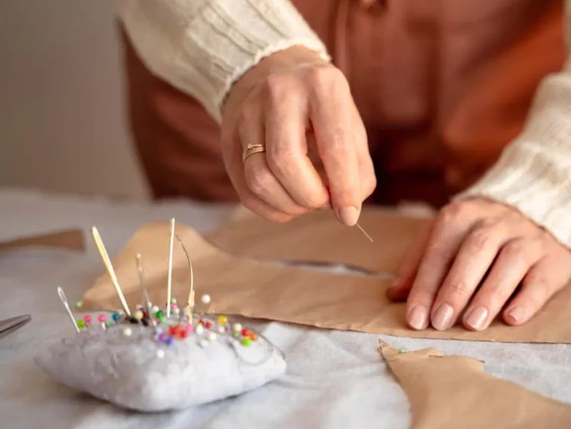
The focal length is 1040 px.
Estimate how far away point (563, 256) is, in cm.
61.0
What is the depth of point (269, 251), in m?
0.678
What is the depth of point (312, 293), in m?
0.607
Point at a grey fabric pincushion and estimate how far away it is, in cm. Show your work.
Pixel: (159, 367)
Edge pixels: (35, 362), (284, 369)
Size in pixels = √((284 − 35)² + (369 − 362)²) = 249 px
Physical size ≈ 11.5 cm
Distance = focal length × physical size ÷ size in pixels = 1040 × 11.5 ÷ 249 = 48.0 cm
